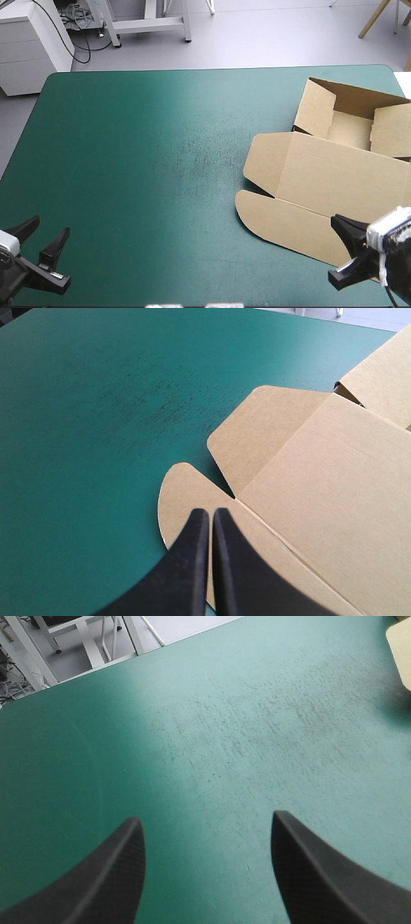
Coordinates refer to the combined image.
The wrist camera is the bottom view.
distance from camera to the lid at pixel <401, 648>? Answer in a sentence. Relative to the camera, the lid at pixel <401, 648> sits at a depth of 0.48 meters.
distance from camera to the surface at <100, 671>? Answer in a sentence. Relative to the camera, the surface at <100, 671> sits at a depth of 0.75 meters.
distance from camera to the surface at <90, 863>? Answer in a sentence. Relative to the camera, the surface at <90, 863> sits at a depth of 0.09 meters.
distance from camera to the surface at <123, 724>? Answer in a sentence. Relative to the camera, the surface at <123, 724> sits at a depth of 0.59 meters.
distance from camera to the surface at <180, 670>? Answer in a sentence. Relative to the camera, the surface at <180, 670> sits at a depth of 0.68 meters.
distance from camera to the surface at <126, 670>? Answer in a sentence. Relative to the camera, the surface at <126, 670> sits at a depth of 0.73 meters.
